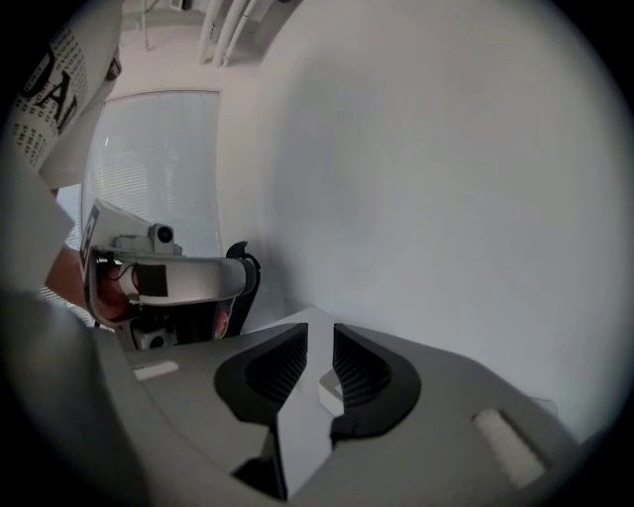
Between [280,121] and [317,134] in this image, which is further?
[280,121]

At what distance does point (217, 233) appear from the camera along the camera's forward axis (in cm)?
101.1

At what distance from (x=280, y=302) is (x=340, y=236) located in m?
0.783

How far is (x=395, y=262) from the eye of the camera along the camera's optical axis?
345mm

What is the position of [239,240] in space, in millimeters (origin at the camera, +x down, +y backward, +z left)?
(-91, -1101, 620)

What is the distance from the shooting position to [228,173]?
0.992 meters

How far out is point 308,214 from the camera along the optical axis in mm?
597

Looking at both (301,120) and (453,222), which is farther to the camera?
(301,120)

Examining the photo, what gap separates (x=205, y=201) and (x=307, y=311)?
1060 mm

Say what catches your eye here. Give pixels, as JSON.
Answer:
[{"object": "box", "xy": [332, 387]}]

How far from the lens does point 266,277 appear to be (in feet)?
3.797

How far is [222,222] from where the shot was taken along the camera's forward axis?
1015mm

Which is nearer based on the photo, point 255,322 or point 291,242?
point 291,242

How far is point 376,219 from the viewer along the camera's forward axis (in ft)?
1.193

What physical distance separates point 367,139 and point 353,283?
1.403ft

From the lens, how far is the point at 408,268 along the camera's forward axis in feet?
1.049

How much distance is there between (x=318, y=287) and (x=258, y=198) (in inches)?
31.63

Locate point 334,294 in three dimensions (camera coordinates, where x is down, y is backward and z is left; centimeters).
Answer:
(16.8, -56.9, -6.5)
